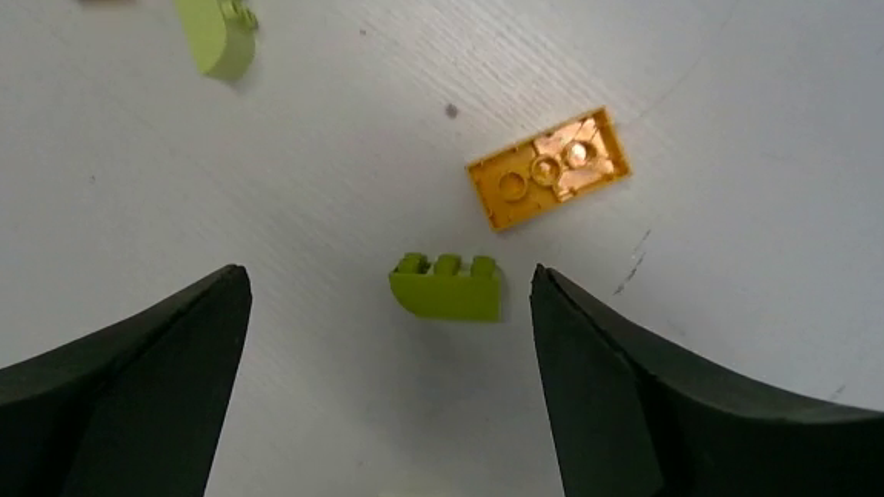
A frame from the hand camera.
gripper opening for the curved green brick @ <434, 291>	2.9 cm.
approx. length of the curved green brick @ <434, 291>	4.7 cm.
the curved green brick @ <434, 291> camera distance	25.9 cm.
